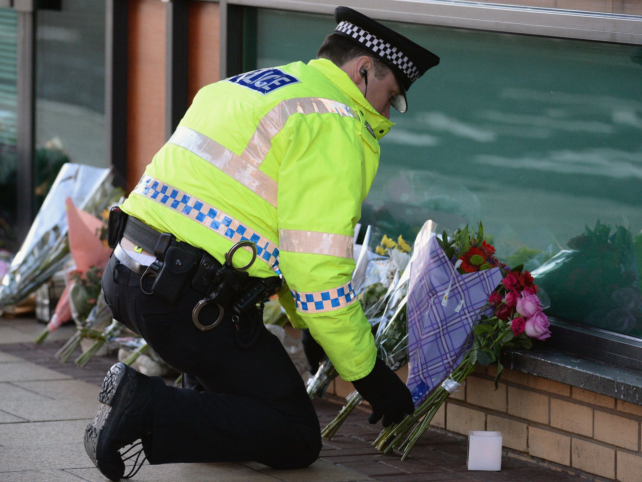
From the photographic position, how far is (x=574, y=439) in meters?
7.42

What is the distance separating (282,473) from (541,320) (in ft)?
3.96

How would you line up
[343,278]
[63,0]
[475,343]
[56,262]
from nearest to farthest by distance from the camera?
1. [343,278]
2. [475,343]
3. [56,262]
4. [63,0]

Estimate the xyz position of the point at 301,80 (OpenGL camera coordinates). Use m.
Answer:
(-0.07, 0.59, -6.66)

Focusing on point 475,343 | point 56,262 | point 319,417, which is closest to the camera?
point 475,343

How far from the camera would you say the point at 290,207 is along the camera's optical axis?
6.29m

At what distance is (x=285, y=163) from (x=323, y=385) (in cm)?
233

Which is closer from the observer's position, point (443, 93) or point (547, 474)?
point (547, 474)

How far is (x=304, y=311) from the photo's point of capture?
636 centimetres

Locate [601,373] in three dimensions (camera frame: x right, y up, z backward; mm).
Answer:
(1097, -517, -7113)

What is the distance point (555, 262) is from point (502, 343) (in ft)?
2.85

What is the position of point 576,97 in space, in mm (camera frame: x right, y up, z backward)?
(1129, 634, -8047)

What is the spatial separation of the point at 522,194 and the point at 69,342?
135 inches

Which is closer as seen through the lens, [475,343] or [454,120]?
[475,343]

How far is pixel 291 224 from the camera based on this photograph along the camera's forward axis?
628cm

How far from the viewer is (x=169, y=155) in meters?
6.79

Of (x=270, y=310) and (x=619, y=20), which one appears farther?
(x=270, y=310)

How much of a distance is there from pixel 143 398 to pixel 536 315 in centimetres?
170

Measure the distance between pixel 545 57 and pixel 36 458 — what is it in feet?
9.57

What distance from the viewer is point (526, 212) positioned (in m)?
8.48

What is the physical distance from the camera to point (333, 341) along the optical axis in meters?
6.43

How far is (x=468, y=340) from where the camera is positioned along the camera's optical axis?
7.56 meters

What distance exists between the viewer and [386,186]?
32.5 feet
